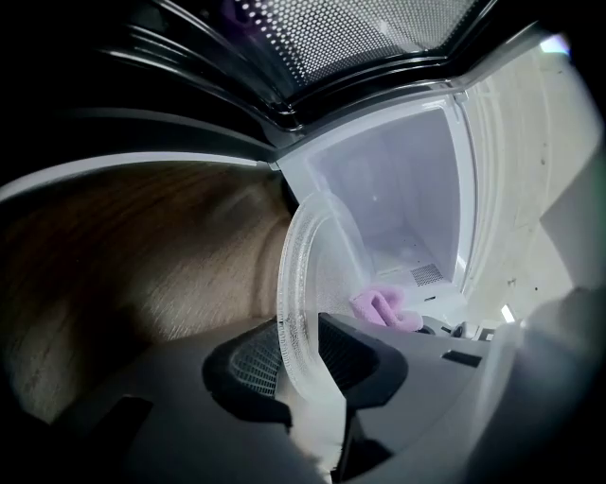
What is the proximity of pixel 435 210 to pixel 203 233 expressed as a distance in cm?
39.0

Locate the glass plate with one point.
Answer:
[306, 284]

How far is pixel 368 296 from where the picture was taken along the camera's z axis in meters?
0.158

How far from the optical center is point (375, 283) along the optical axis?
0.954ft

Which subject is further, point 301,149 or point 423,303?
point 423,303

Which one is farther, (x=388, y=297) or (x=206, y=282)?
(x=388, y=297)

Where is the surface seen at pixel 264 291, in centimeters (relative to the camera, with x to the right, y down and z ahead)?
(-3.2, 4.0, 11.3)

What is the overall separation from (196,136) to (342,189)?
40.8 centimetres

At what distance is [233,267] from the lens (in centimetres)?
9.2

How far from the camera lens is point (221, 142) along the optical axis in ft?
0.219

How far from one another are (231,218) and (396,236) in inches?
16.85

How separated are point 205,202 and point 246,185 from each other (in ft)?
0.182

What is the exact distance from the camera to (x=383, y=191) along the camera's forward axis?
372mm

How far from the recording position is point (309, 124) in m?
0.092

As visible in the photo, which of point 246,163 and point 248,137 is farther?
point 246,163

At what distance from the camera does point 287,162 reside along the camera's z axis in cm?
15.5

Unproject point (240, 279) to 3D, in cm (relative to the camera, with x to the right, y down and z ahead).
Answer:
(-4.4, 2.5, 9.5)

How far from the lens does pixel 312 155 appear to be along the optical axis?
14.9cm
